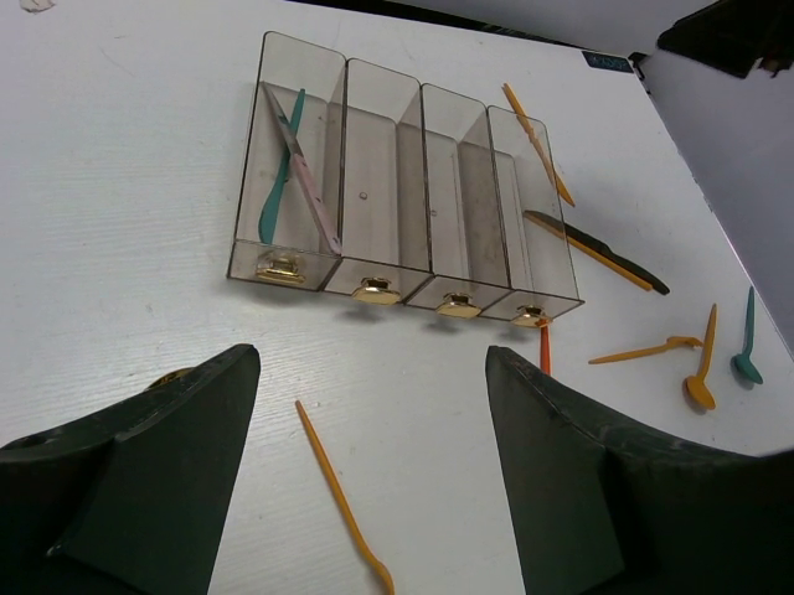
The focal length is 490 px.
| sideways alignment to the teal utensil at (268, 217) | 0.10 m to the left |
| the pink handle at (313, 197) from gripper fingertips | 0.27 m |
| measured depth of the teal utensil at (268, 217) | 0.43 m |
